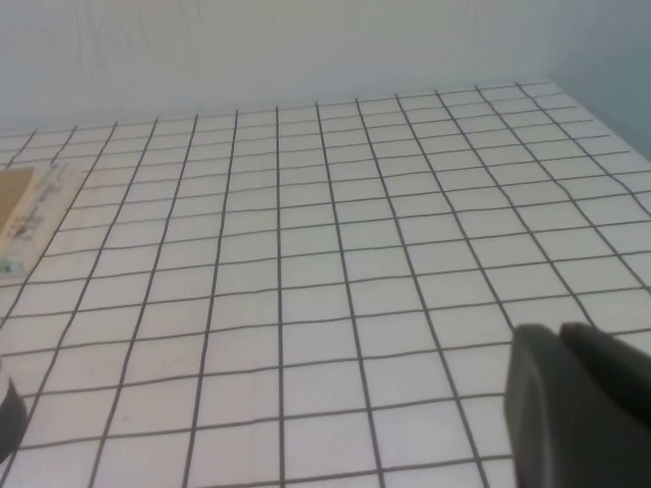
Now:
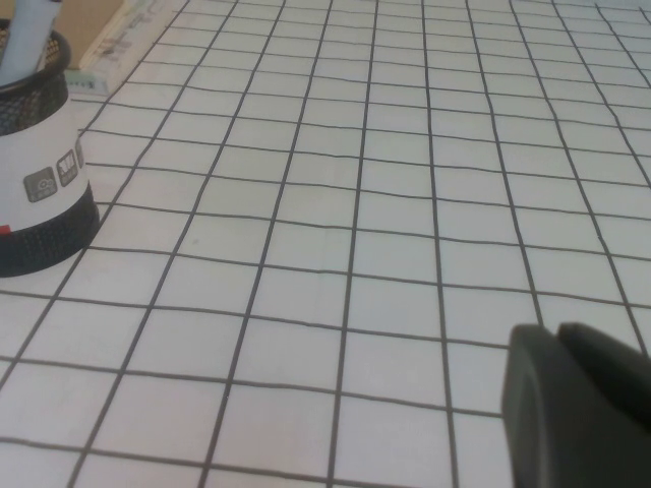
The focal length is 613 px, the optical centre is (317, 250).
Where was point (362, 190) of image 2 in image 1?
[284, 323]
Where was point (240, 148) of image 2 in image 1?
[162, 304]
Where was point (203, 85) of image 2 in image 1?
[120, 244]
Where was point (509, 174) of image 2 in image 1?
[418, 276]
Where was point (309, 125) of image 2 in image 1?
[227, 264]
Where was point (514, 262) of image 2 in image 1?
[435, 371]
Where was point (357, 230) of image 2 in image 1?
[284, 367]
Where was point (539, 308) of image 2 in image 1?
[465, 414]
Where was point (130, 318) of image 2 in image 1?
out of view
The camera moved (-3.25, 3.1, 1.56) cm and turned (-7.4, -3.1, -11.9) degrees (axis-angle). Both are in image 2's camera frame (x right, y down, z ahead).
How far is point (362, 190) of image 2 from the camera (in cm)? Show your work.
In image 1: (284, 323)
Lens distortion: small
Corrected for the turn = (284, 323) rotated by (7.4, 3.1, 11.9) degrees = (311, 239)
Disparity in x = 311 - 362 = -51 px
Pixels from centre = 311 - 317 = -6 px
Depth = (focal length * move right - pixels from centre * move ahead) / disparity = (613 * (-3.25) - (-6) * 1.56) / (-51) = (-1992.25 - (-9.36)) / (-51) = -1982.89 / (-51) = 38.9 cm
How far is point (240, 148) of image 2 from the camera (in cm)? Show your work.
In image 1: (162, 304)
Lens distortion: small
Corrected for the turn = (162, 304) rotated by (7.4, 3.1, 11.9) degrees = (197, 196)
Disparity in y = 196 - 148 = 48 px
Pixels from centre = 196 - 250 = -54 px
Depth = (focal length * move down - pixels from centre * move ahead) / disparity = (613 * 3.1 - (-54) * 1.56) / 48 = (1900.3 - (-84.24)) / 48 = 1984.54 / 48 = 41.3 cm
